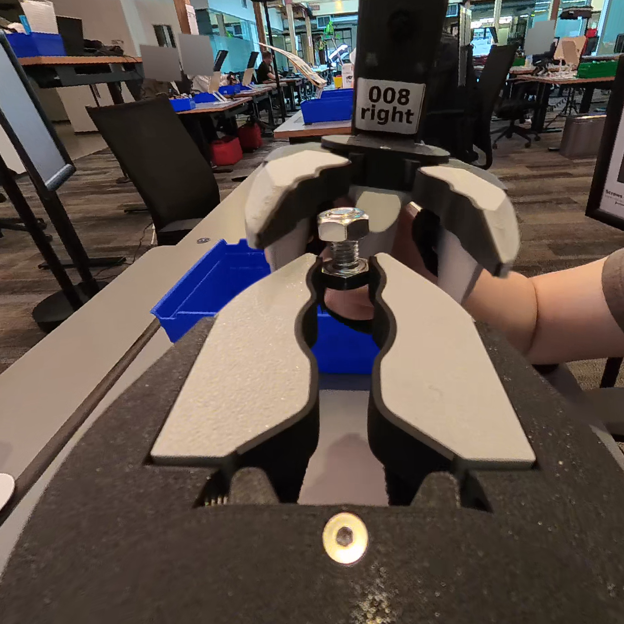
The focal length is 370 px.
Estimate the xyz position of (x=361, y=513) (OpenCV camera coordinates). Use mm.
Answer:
(8, 28, 54)

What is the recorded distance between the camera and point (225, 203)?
4.021 feet

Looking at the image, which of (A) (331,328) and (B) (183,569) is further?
(A) (331,328)

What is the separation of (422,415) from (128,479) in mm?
51

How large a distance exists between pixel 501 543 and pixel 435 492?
0.037 ft

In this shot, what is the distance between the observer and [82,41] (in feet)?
7.440

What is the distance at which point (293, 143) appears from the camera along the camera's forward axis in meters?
1.950

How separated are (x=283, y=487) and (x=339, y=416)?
9.5 centimetres

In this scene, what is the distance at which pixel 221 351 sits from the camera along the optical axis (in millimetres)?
88

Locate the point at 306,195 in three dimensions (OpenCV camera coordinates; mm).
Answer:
(-1, -45, 135)

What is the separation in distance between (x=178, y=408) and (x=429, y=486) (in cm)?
4.8

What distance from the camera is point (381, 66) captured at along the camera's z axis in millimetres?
187

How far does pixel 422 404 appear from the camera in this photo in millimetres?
73

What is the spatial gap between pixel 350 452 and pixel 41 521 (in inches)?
13.80

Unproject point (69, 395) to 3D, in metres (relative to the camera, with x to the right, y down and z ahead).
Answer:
(-0.300, 0.101, 0.513)

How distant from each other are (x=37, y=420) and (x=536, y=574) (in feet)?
1.855

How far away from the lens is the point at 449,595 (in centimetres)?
4.6

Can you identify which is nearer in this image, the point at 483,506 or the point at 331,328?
the point at 483,506

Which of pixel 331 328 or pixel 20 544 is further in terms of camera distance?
pixel 331 328

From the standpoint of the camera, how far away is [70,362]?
569 millimetres

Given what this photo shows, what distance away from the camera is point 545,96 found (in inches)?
153.57
